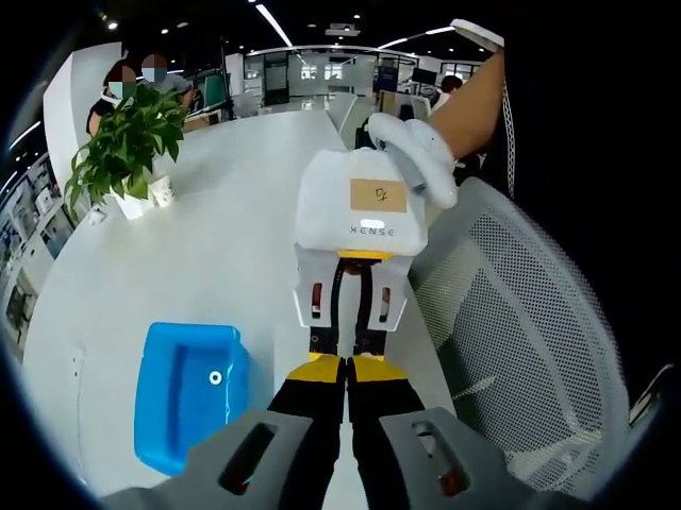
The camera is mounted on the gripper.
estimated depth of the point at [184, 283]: 28.1 centimetres
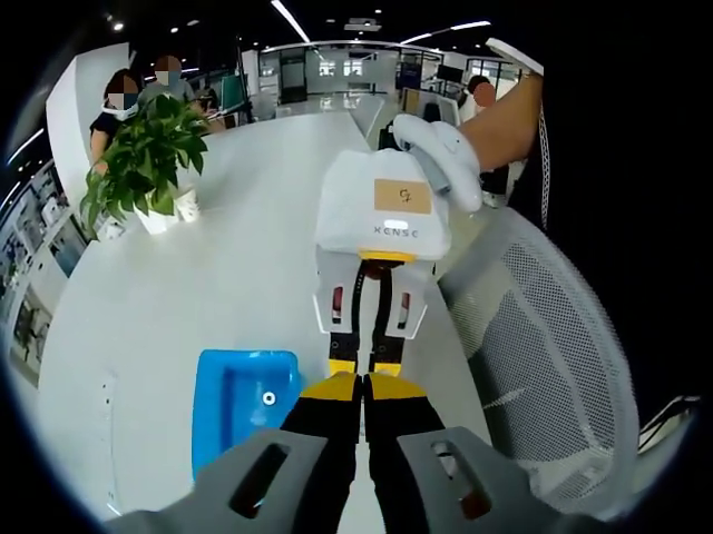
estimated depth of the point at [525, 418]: 19.1 centimetres
